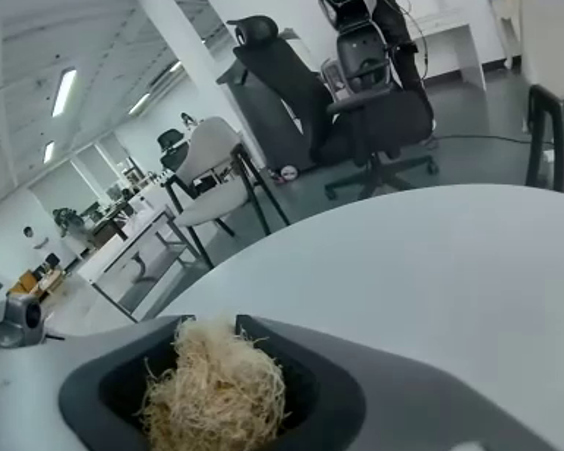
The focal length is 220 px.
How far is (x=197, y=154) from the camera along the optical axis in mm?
1131

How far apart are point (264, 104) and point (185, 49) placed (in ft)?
3.591

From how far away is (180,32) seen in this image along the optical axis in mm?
1498

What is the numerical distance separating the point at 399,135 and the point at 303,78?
52.0cm

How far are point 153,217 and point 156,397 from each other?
4.451ft

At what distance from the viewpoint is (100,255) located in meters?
1.053

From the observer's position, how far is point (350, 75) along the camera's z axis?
1057 millimetres

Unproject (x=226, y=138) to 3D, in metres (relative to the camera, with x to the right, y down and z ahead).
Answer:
(-0.274, -0.456, 1.072)

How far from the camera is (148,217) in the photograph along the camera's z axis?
1198 mm

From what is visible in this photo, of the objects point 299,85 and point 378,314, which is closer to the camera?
point 378,314

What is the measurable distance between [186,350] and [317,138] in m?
0.991

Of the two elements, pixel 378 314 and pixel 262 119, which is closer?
pixel 378 314

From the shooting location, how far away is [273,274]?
20.5 cm

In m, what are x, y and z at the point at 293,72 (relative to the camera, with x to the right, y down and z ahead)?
(0.089, -0.714, 0.934)

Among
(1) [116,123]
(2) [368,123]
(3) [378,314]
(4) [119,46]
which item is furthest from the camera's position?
(1) [116,123]

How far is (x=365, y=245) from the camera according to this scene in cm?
18.4

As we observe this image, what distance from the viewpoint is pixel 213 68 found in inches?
69.96
